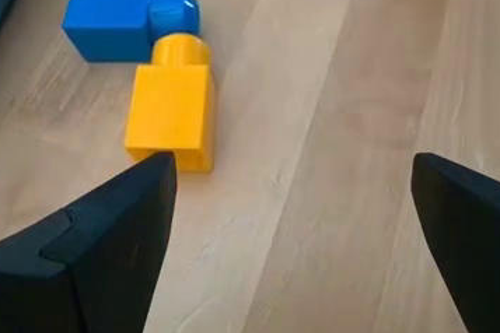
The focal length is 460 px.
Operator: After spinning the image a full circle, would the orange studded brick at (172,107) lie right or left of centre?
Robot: Left
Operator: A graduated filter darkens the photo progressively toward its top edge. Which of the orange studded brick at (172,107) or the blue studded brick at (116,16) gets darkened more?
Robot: The blue studded brick
